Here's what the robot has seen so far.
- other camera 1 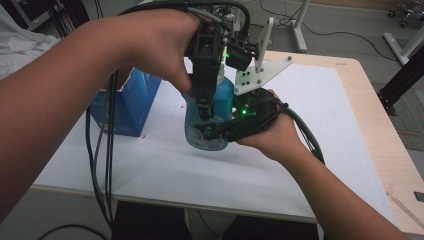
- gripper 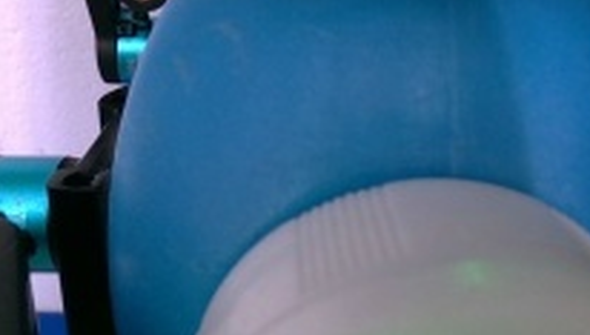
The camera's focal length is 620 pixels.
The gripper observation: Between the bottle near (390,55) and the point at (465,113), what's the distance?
11 millimetres
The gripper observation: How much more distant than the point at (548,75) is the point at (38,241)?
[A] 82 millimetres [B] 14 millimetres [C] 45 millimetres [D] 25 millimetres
[D] 25 millimetres
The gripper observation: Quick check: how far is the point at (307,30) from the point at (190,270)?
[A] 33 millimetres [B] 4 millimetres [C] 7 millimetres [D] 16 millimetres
[A] 33 millimetres
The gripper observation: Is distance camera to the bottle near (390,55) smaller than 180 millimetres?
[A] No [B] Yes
[B] Yes
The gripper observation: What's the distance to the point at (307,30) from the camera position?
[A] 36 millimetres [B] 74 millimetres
[B] 74 millimetres
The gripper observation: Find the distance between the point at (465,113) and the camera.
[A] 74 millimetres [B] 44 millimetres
[A] 74 millimetres
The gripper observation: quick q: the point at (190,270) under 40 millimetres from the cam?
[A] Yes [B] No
[B] No
